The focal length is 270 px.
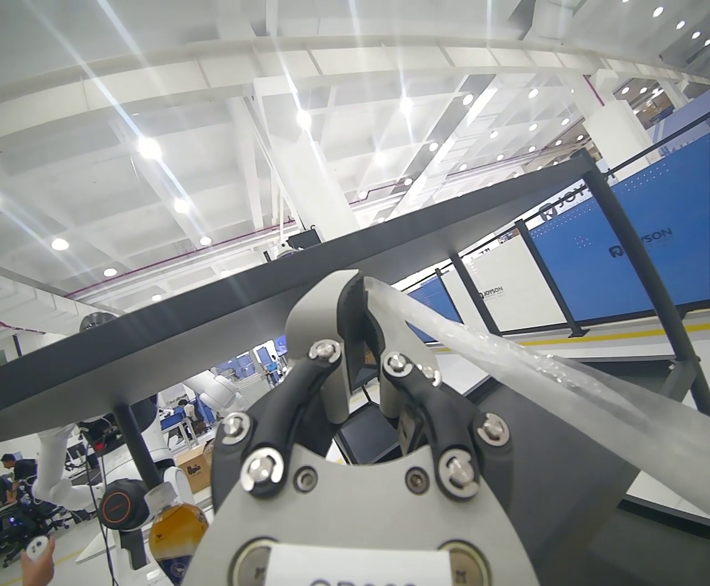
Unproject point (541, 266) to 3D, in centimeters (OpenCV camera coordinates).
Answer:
(160.1, -24.5, 234.4)

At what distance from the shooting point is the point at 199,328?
18.0cm

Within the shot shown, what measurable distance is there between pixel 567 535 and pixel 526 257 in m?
2.647

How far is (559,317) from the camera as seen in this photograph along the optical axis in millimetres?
2359

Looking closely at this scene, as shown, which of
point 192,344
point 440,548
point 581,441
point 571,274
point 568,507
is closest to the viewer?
point 440,548

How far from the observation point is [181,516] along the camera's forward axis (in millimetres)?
288

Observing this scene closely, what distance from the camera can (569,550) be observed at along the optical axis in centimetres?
21.1

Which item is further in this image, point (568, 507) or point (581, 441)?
point (581, 441)

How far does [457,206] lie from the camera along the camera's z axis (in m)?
0.267

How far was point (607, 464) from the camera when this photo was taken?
27.3 cm

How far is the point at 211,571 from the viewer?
4.6 cm

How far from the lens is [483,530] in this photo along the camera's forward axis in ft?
0.167

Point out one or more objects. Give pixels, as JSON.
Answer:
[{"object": "long clear strip", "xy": [526, 365]}]

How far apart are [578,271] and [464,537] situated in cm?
268.7

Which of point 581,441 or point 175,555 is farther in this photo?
point 581,441

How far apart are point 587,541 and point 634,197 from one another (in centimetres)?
227.5

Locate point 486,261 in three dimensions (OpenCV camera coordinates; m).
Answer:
(1.334, -0.343, 2.852)

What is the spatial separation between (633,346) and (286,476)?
2.496 metres
